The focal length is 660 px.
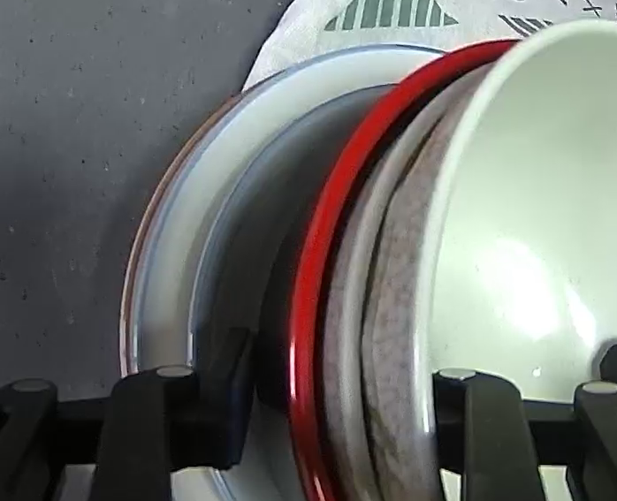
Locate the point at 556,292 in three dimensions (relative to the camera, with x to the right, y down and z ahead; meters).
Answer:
(0.079, 0.015, 0.199)

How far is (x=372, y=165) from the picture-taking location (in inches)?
5.08

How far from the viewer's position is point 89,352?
8.07 inches

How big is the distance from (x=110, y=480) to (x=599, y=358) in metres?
0.17

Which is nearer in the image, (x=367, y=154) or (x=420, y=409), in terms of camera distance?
(x=420, y=409)

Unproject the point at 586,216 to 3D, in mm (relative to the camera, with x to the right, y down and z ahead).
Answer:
(85, -9, 189)

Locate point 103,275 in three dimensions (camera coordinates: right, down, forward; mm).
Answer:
(-68, 9, 211)

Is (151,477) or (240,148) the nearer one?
(151,477)

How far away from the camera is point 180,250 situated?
17.4 cm

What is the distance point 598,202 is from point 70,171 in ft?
0.56

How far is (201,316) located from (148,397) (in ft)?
0.25

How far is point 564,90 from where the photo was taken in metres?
0.16

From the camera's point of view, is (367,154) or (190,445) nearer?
(190,445)

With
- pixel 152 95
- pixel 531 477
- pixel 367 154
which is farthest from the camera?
pixel 152 95

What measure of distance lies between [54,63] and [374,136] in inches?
5.50

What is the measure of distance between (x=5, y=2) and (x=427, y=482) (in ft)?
0.70

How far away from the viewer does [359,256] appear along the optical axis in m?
0.12

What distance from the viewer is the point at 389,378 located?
10.4cm

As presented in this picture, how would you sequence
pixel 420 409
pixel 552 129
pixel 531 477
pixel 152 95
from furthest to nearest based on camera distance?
1. pixel 152 95
2. pixel 552 129
3. pixel 420 409
4. pixel 531 477

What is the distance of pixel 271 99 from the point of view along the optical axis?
0.623 feet

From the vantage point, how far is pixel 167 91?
0.23 meters

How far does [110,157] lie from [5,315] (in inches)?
2.56

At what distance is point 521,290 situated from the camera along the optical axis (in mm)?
196
